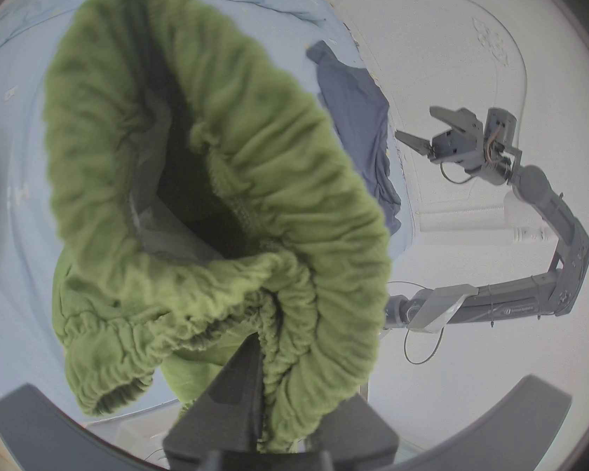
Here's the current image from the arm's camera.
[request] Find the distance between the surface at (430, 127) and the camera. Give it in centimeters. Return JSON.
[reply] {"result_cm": 56.5}
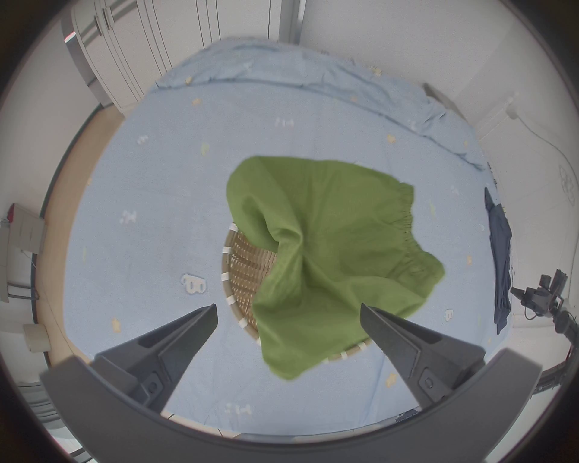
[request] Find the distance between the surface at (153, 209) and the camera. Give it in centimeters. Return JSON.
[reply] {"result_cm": 26.2}
